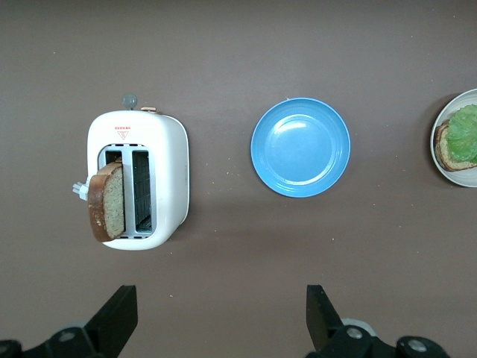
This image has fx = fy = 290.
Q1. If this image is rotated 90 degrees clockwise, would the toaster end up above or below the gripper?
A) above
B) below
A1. A

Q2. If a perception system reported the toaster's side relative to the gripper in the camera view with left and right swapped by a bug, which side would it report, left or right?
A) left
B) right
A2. B

